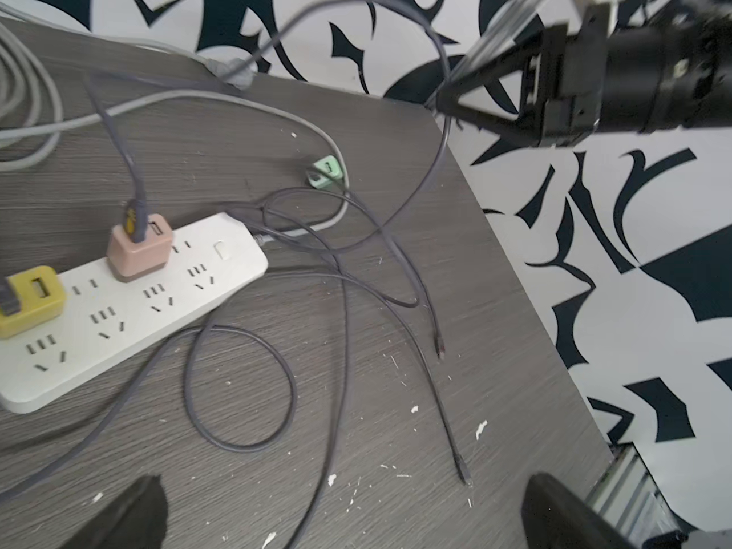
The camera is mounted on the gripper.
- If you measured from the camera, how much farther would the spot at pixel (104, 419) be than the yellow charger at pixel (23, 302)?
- ~5.3cm.
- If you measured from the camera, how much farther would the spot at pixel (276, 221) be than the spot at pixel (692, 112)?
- ~22.3cm.
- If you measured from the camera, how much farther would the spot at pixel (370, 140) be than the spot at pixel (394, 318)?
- ~16.3cm.
